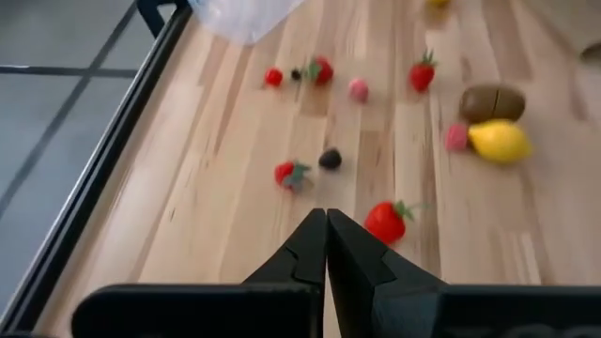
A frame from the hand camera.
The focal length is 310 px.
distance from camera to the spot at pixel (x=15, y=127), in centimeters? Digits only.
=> 170.6
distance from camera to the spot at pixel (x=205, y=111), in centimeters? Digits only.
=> 42.0
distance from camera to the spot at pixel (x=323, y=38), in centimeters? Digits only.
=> 46.9
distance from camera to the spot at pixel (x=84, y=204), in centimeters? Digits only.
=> 35.2
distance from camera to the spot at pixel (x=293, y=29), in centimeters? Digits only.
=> 48.5
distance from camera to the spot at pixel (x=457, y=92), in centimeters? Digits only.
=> 38.8
